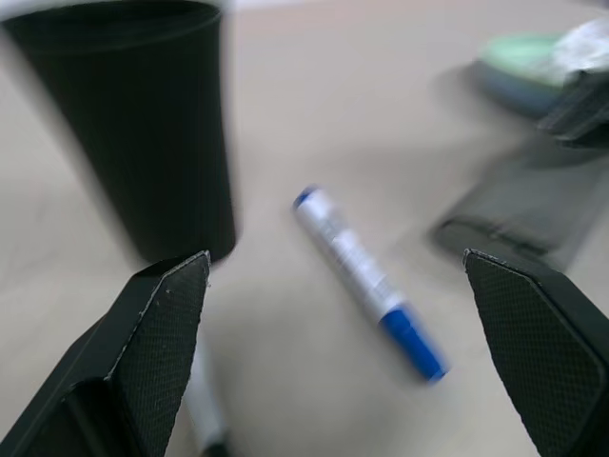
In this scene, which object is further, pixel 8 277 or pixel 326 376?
pixel 8 277

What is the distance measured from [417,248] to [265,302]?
87 millimetres

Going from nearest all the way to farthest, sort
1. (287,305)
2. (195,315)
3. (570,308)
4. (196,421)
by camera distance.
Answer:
(570,308)
(195,315)
(196,421)
(287,305)

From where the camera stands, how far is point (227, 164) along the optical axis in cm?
19.3

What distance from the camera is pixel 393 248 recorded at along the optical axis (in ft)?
0.670

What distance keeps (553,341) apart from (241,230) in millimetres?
172

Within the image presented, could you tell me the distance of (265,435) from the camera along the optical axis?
134 millimetres

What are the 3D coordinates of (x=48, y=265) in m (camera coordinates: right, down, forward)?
(-0.137, 0.018, 0.196)

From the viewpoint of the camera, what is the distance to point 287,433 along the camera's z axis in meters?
0.134

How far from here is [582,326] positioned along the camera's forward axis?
0.062m

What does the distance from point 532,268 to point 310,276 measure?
122 mm

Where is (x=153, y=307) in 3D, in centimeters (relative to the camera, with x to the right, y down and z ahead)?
(-2.8, 1.4, 6.9)

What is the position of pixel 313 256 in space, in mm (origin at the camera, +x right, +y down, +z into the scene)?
(4, 14, 201)

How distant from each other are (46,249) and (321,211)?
154mm

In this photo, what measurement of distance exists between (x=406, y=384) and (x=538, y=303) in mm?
91

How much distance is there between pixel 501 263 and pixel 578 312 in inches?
0.85

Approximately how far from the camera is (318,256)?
0.659ft

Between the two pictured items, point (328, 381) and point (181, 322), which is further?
point (328, 381)

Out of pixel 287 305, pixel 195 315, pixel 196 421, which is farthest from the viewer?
pixel 287 305

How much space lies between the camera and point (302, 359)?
0.515 feet

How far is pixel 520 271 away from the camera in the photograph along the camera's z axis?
3.07 inches

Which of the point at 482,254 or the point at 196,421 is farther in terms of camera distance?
the point at 196,421

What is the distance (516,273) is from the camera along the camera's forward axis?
3.07 inches
